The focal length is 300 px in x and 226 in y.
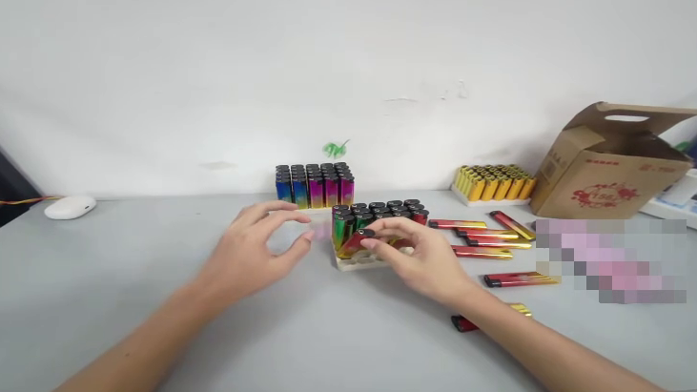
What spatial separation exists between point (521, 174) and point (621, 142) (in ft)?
0.476

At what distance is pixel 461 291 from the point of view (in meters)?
0.271

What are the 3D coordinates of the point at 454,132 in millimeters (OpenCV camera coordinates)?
(170, -134, 488)

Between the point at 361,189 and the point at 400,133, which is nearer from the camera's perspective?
the point at 400,133

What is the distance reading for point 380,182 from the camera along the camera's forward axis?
548 millimetres

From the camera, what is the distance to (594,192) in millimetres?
430

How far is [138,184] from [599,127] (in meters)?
0.720

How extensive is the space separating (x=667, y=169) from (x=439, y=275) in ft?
1.180

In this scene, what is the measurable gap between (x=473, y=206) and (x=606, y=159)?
0.617 ft

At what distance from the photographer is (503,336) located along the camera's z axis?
250 millimetres

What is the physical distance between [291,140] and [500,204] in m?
0.372

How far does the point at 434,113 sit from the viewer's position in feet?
1.507

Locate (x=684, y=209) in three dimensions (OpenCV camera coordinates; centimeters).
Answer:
(52.4, 2.8, 46.8)

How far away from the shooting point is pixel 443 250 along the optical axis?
289 mm

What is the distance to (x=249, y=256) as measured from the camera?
0.265m

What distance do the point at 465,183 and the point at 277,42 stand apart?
39.5 cm

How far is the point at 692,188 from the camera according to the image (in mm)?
462

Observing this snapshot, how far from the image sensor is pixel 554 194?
453 mm

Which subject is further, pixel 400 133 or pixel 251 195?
pixel 251 195

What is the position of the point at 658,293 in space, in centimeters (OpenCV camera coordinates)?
(33.4, 13.9, 32.3)
